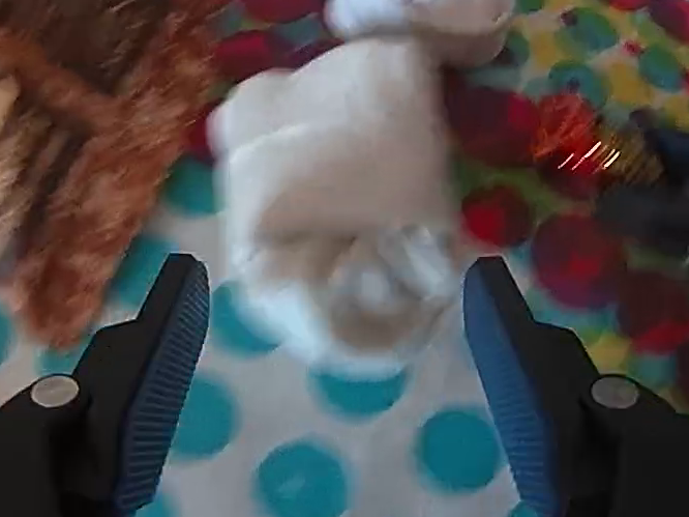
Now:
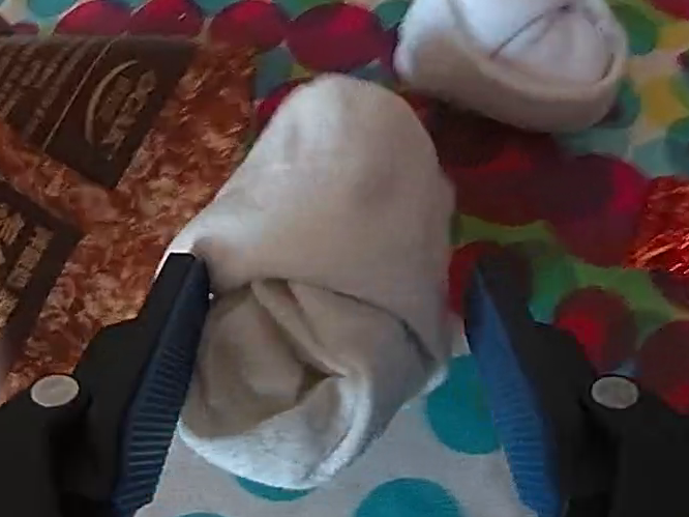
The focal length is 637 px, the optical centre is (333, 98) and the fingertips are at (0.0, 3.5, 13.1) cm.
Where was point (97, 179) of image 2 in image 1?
[103, 90]
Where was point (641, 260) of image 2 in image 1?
[534, 159]
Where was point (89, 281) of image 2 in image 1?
[93, 176]
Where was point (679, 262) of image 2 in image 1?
[566, 159]
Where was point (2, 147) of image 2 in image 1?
[34, 59]
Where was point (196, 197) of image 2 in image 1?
[176, 111]
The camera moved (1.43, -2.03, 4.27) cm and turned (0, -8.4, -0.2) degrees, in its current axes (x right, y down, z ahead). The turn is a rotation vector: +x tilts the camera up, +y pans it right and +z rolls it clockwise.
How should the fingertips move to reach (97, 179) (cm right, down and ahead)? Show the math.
Match in image 1: (103, 90)
Lens distortion: small
Corrected for the turn = (103, 90) rotated by (0, 8.4, 0.2) degrees = (204, 90)
Parallax in x = 204 - 97 = 107 px
Pixels from centre = 204 - 333 = -129 px
Depth = (focal length × move right - pixels from centre × move ahead) / parallax = (637 × 1.43 - (-129) × 4.27) / 107 = (910.91 - (-550.83)) / 107 = 1461.74 / 107 = 13.7 cm
Right of the camera ≈ -5.3 cm
Down from the camera ≈ 1.8 cm
Offset = (right, down, depth) - fingertips = (-5.3, 1.8, 13.7) - (0.0, 3.5, 13.1) = (-5.3, -1.7, 0.6) cm
Would closing now pinch that exact spot? no
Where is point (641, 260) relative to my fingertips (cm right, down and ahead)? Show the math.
Match in image 1: (534, 159)
Lens distortion: too large to triangulate
Estimated depth ≈ 13.9 cm
Right of the camera ≈ 7.5 cm
Down from the camera ≈ 4.0 cm
Offset = (right, down, depth) - fingertips = (7.5, 4.0, 13.9) - (0.0, 3.5, 13.1) = (7.5, 0.5, 0.8) cm
Would closing now pinch that exact spot? no
